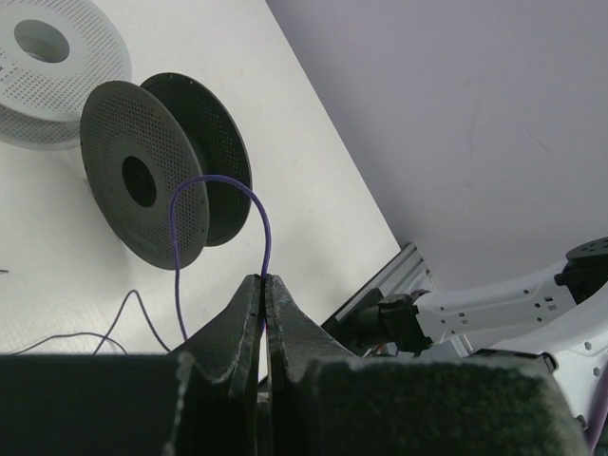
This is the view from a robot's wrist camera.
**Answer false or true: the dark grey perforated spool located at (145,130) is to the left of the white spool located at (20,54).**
false

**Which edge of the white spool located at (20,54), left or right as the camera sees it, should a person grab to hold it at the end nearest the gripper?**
right

